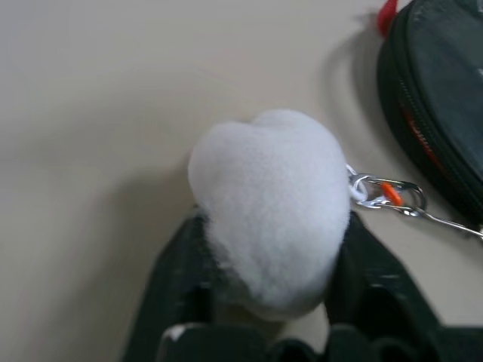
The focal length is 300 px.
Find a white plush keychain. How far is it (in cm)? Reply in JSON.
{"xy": [269, 176], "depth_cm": 7.0}
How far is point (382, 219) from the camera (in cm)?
12.1
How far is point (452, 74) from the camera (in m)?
0.14
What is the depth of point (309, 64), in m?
0.16
